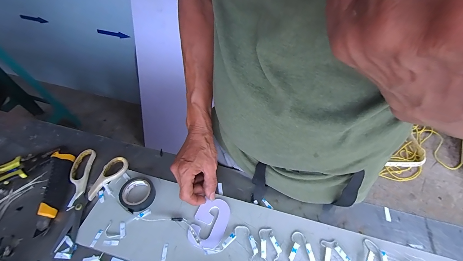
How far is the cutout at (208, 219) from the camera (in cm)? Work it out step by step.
Edge pixels: (220, 199), (200, 247)
Actual size across the view ≈ 9.0 cm
Apparent size = √((220 - 200)² + (247 - 199)²) = 52 px
Focal length ≈ 210 px
Distance from the camera = focal length × actual size / apparent size = 210 × 9.0 / 52 = 36.3 cm
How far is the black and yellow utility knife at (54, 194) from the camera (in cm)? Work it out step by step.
Edge pixels: (63, 153), (42, 235)
Actual size across the view ≈ 15.5 cm
Apparent size = √((63 - 42)² + (235 - 153)²) = 85 px
Distance from the camera = focal length × actual size / apparent size = 210 × 15.5 / 85 = 38.3 cm
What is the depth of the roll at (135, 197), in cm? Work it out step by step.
Edge pixels: (118, 194), (155, 194)
Actual size across the view ≈ 6.7 cm
Apparent size = 155 - 118 = 37 px
Distance from the camera = focal length × actual size / apparent size = 210 × 6.7 / 37 = 38.0 cm
